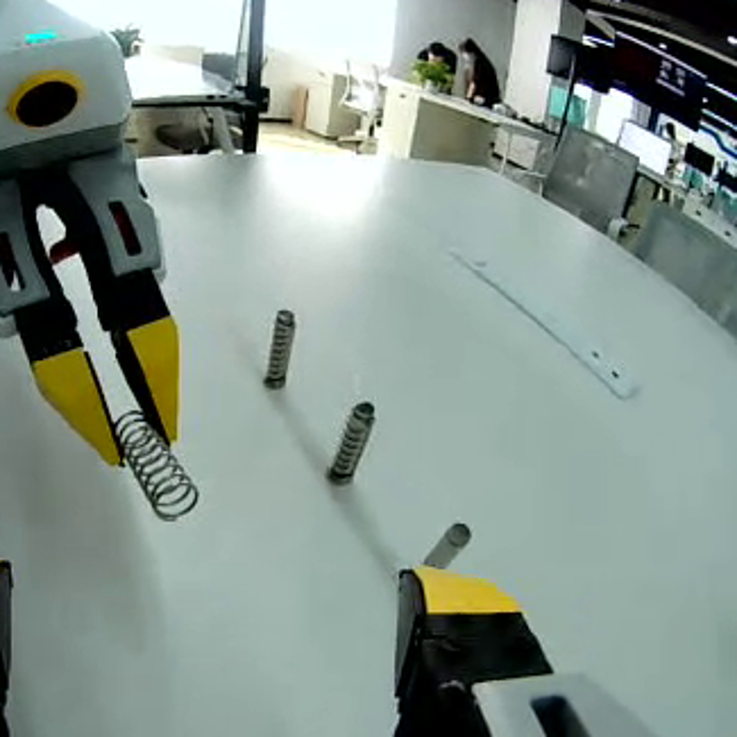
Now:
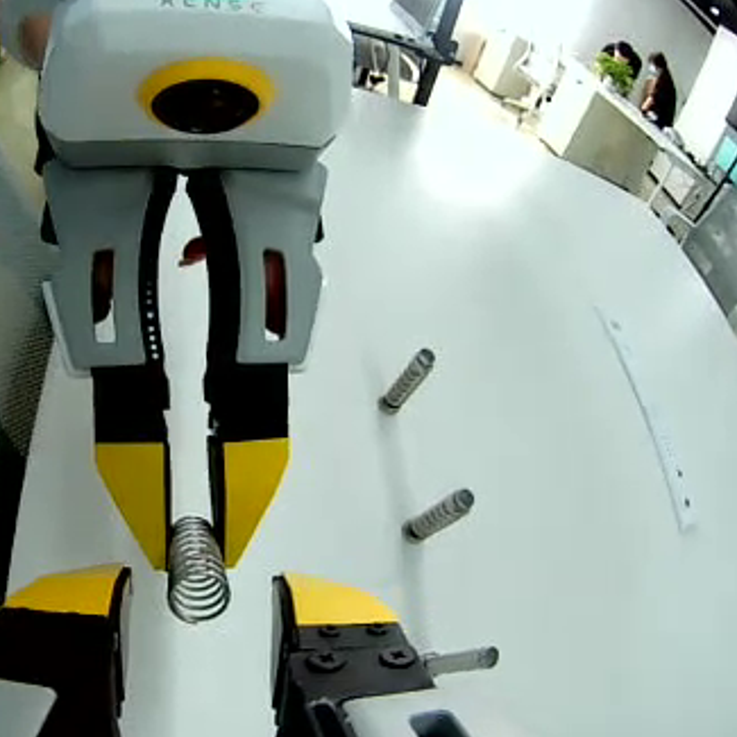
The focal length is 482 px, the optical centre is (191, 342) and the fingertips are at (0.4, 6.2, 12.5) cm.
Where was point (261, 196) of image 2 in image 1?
[95, 170]
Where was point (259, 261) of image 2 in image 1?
[107, 211]
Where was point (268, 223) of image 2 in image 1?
[105, 185]
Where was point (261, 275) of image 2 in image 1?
[112, 219]
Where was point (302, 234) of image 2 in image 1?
[131, 188]
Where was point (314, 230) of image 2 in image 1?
[138, 186]
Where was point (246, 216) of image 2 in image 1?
[89, 186]
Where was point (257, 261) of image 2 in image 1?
[106, 211]
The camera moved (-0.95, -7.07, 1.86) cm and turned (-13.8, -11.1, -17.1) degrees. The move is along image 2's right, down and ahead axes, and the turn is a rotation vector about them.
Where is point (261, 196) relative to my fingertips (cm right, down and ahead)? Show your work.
Same point in image 1: (95, 170)
Lens distortion: too large to triangulate
Depth ≈ 13.5 cm
Right of the camera ≈ 2.0 cm
Down from the camera ≈ -4.3 cm
From the fingertips = (right, down, depth) - fingertips = (2.0, -4.3, 13.5) - (0.4, 6.2, 12.5) = (1.6, -10.5, 1.0) cm
Between the fingers? no
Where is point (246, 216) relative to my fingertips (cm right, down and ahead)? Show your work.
Same point in image 1: (89, 186)
Lens distortion: too large to triangulate
Depth ≈ 13.5 cm
Right of the camera = (x - centre x) × depth / focal length = (246 - 191) × 13.5 / 482 = 1.5 cm
Down from the camera = (y - centre y) × depth / focal length = (216 - 342) × 13.5 / 482 = -3.5 cm
From the fingertips = (right, down, depth) - fingertips = (1.5, -3.5, 13.5) - (0.4, 6.2, 12.5) = (1.1, -9.7, 1.0) cm
Between the fingers? no
